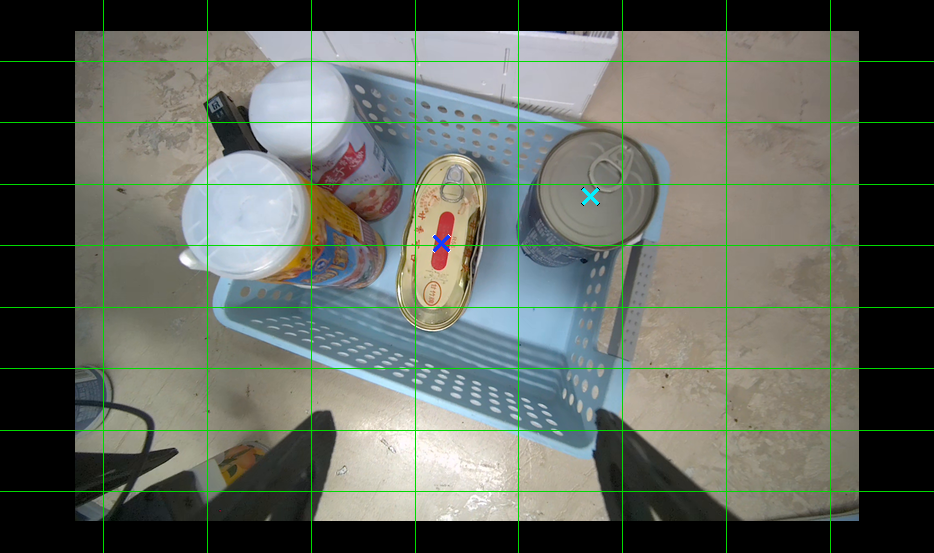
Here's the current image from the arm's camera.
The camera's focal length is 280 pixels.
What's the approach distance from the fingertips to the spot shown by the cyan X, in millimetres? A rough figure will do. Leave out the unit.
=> 117
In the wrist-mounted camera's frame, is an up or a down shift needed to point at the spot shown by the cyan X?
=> up
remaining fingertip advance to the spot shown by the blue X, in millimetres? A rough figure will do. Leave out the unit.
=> 168
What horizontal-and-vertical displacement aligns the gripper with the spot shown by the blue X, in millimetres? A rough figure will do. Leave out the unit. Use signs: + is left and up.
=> 21, 1
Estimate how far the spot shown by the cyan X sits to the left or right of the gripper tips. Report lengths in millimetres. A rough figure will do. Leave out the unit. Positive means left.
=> -80
